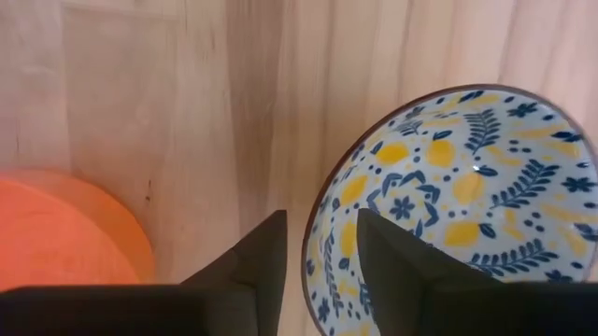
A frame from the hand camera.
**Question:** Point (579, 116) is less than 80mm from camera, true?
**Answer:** Nope.

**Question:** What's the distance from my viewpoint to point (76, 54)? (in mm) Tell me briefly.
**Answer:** 130mm or so.

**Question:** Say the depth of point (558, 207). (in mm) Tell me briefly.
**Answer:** I'd say 121mm.

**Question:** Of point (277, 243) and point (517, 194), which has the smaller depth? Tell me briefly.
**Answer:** Point (277, 243), it seems.

